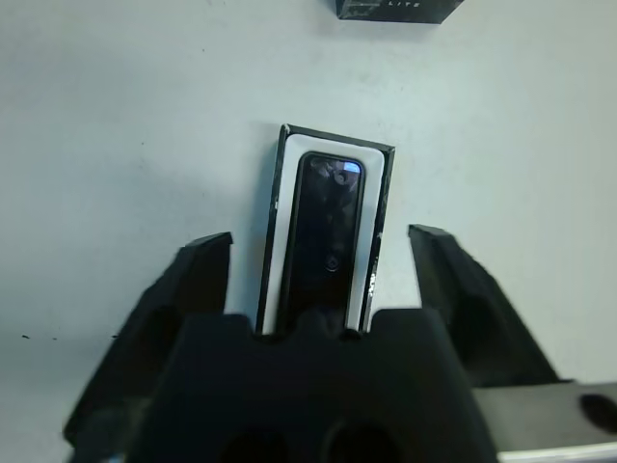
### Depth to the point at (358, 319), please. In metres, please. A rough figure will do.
About 0.13 metres

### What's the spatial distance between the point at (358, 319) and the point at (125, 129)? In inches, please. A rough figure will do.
About 5 inches

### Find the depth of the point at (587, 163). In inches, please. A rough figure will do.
About 7 inches

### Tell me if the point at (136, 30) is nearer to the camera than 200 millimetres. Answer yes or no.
Yes

